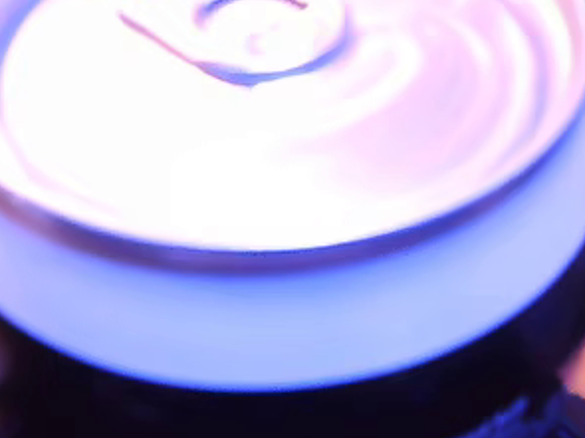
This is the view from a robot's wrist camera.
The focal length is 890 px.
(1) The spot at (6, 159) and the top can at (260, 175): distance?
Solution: It comes to 0.7 inches.
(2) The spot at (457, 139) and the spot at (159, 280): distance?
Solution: It comes to 0.9 inches.
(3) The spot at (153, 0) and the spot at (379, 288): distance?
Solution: It comes to 1.3 inches.
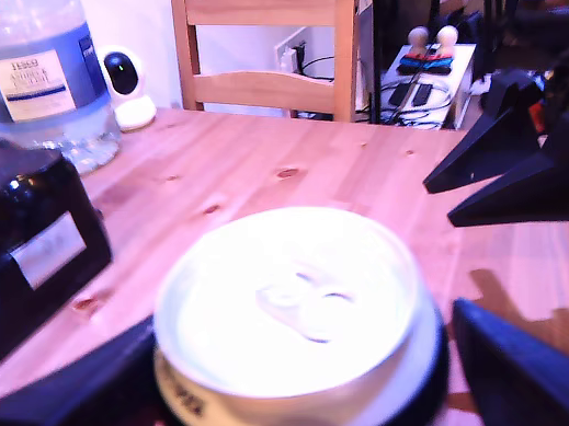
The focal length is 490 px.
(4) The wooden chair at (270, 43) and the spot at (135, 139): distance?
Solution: It comes to 27.9 inches.
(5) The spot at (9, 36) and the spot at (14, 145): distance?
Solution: It comes to 6.5 inches.
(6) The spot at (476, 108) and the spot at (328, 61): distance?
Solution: It comes to 46.8 inches.
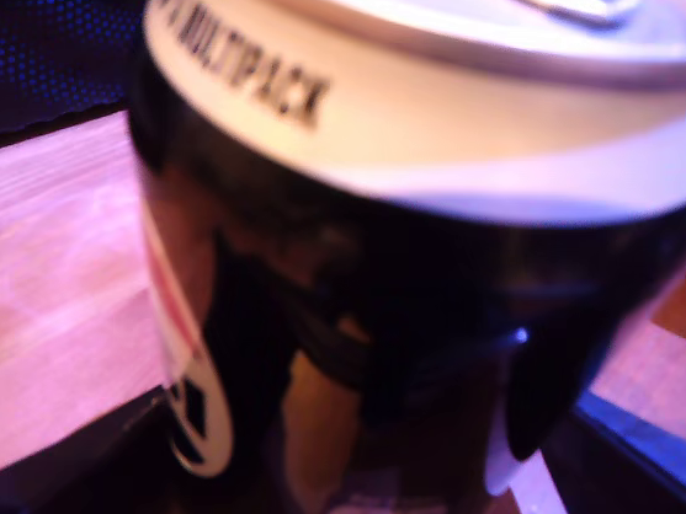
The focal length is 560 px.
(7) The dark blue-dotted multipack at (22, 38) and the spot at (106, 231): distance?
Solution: It comes to 2.7 inches.
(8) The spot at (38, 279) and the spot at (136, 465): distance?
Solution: It comes to 3.1 inches.
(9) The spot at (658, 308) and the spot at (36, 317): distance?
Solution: It comes to 7.3 inches.
